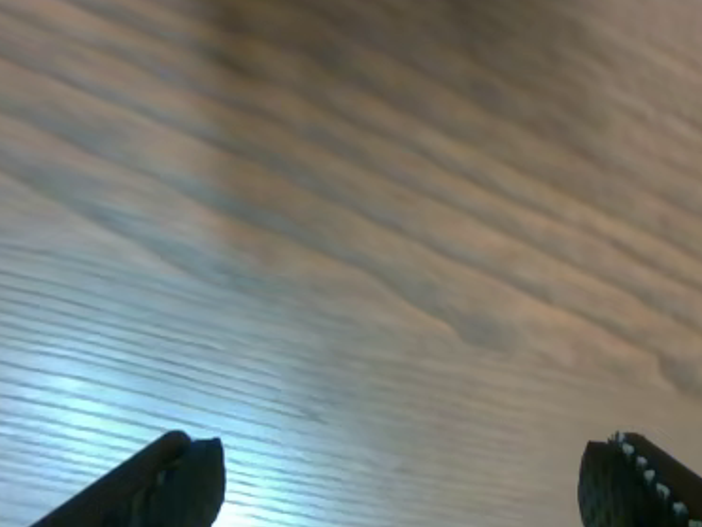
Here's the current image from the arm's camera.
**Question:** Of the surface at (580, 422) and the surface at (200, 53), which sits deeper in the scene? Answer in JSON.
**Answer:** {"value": "surface at (580, 422)"}

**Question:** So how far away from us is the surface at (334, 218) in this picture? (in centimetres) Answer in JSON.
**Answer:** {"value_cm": 18.4}

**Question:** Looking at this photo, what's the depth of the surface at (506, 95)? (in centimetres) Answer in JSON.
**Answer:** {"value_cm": 18.6}

